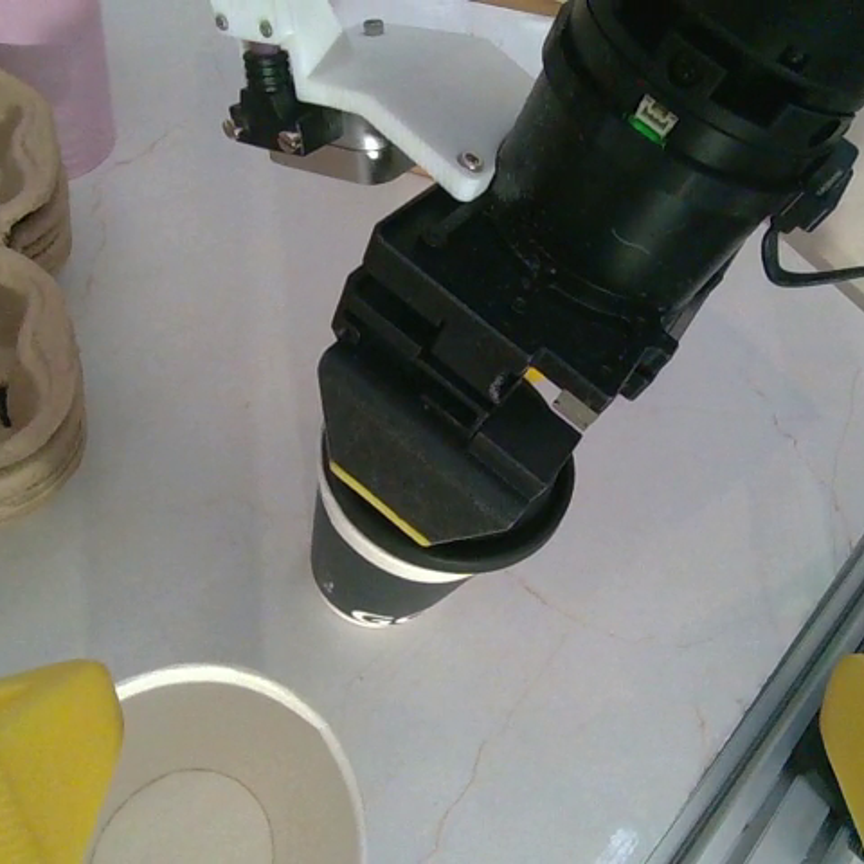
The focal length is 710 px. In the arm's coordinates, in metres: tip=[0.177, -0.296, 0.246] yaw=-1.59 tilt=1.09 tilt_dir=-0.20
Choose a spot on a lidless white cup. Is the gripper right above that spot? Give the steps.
Lidless white cup: pixel (231, 774)
Where the gripper would land: (319, 810)
Gap right in the image ≈ -0.022 m
Gap up in the image ≈ 0.020 m
Image right, in the arm's axes = (cos(yaw), sin(yaw)) = (cos(-1.59), sin(-1.59)) = (-0.019, -1.000)
Image up, in the arm's axes = (-sin(yaw), cos(yaw)) = (1.000, -0.019)
Move = gap right × image right + gap up × image up = -0.022 × (-0.019, -1.000) + 0.020 × (1.000, -0.019) = (0.020, 0.022) m
New position = tip + move = (0.177, -0.296) + (0.020, 0.022) = (0.197, -0.274) m
Distance to move = √(0.020² + 0.022²) = 0.030 m
Lined up (within 0.02 m)? 0.030 ≥ 0.02, so no
